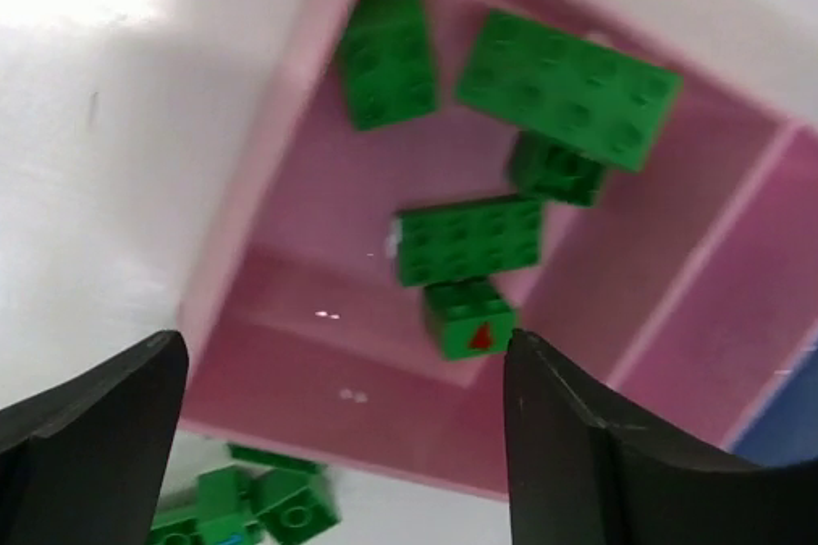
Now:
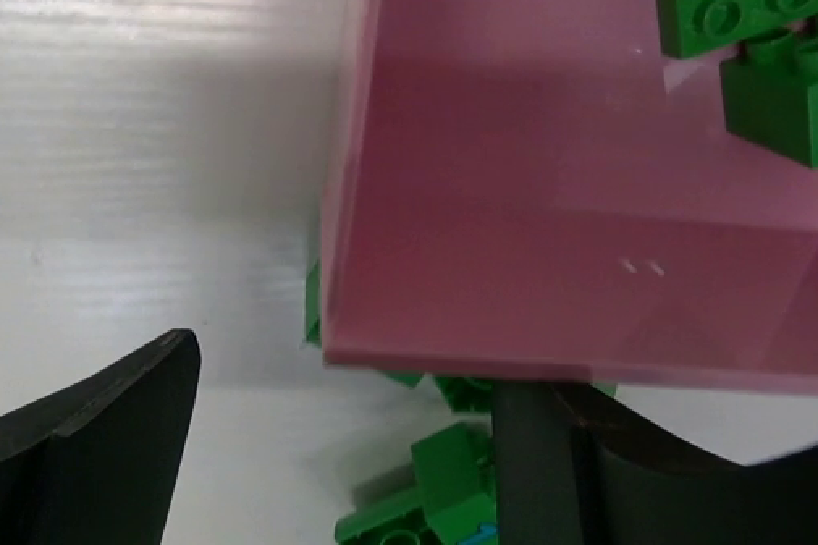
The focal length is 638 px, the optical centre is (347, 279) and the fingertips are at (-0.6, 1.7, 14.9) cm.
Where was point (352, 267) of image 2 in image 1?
[206, 364]
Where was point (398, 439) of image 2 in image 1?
[189, 470]
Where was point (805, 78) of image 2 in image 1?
[448, 318]
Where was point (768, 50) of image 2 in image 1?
[440, 294]
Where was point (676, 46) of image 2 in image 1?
[399, 280]
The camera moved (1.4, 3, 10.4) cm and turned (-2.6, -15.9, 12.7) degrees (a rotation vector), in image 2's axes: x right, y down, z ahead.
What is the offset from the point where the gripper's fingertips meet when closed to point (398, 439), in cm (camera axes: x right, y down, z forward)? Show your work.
In image 1: (189, 470)
Lens distortion: small
Corrected for the turn = (189, 470) rotated by (2.6, 15.9, -12.7) degrees = (410, 445)
Parallax in x = 410 − 398 = 12 px
Pixels from centre = 410 − 347 = 63 px
Depth = (focal length × move right − pixels from centre × move ahead) / parallax = (638 × 1.4 − 63 × 10.4) / 12 = (893.2 − 655.2) / 12 = 238 / 12 = 19.8 cm
Right of the camera = (x − centre x) × depth / focal length = (398 − 347) × 19.8 / 638 = 1.6 cm
Down from the camera = (y − centre y) × depth / focal length = (439 − 279) × 19.8 / 638 = 5.0 cm
Offset = (right, down, depth) − fingertips = (1.6, 5.0, 19.8) − (-0.6, 1.7, 14.9) = (2.2, 3.3, 4.9) cm
Would the fingertips close on that exact spot? no
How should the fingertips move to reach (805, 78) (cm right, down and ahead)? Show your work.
In image 1: (448, 318)
Lens distortion: small
Corrected for the turn = (448, 318) rotated by (2.6, 15.9, -12.7) degrees = (645, 245)
Parallax in y = 245 − 78 = 167 px
Pixels from centre = 245 − 279 = -34 px
Depth = (focal length × move down − pixels from centre × move ahead) / parallax = (638 × 3 − (-34) × 10.4) / 167 = (1914 − (-353.6)) / 167 = 2267.6 / 167 = 13.6 cm
Right of the camera ≈ 10.0 cm
Down from the camera ≈ -4.3 cm
Offset = (right, down, depth) − fingertips = (10.0, -4.3, 13.6) − (-0.6, 1.7, 14.9) = (10.6, -6.0, -1.3) cm
Would the fingertips close on that exact spot? no
